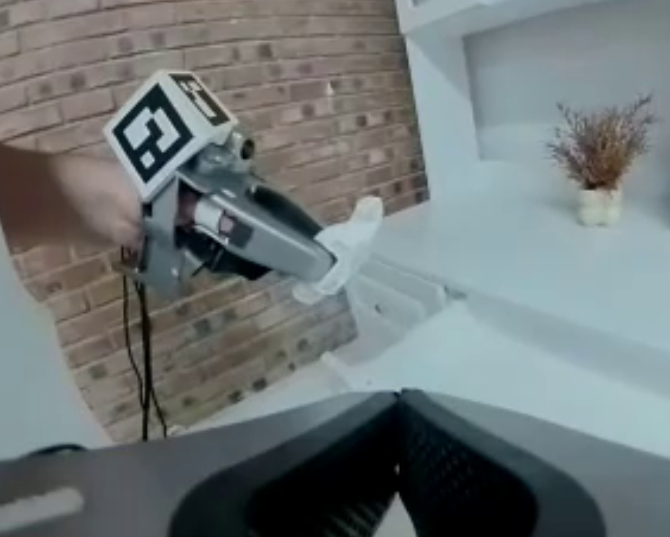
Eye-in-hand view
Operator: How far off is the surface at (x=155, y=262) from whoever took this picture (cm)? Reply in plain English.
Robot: 27.9 cm.
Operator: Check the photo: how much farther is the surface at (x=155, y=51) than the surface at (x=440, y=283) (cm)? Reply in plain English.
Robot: Something like 10.1 cm.
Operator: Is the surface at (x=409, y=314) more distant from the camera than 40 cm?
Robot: Yes
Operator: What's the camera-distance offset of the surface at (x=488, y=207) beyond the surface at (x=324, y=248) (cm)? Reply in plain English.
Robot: By about 62.1 cm.
